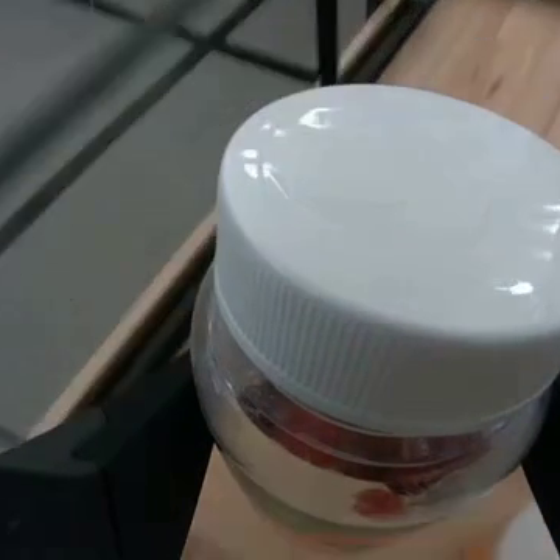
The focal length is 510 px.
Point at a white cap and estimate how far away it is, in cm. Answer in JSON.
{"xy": [420, 246], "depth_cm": 6.1}
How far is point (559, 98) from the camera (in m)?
0.38
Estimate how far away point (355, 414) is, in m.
0.07
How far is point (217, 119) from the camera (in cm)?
162.8
